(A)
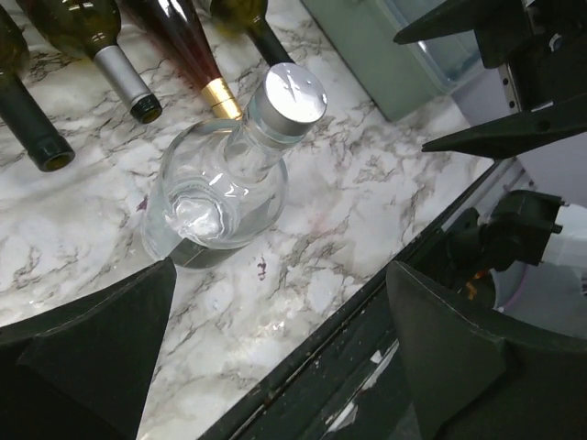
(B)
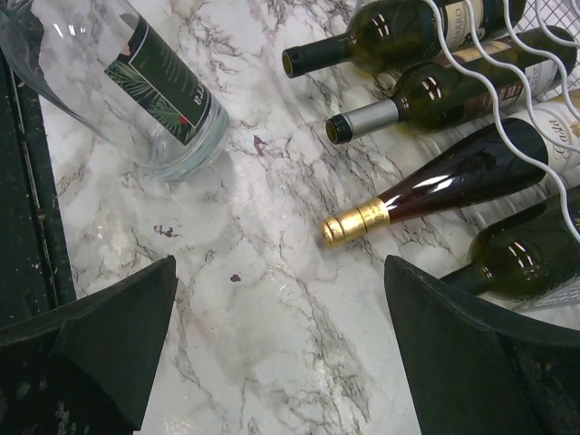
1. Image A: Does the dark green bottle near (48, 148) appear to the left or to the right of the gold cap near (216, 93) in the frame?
left
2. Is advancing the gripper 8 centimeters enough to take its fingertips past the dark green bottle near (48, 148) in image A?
No.
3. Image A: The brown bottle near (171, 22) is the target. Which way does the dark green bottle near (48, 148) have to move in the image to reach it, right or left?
right
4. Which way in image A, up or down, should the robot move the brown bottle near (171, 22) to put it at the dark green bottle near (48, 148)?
down
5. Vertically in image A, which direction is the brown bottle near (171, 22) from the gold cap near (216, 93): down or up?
up
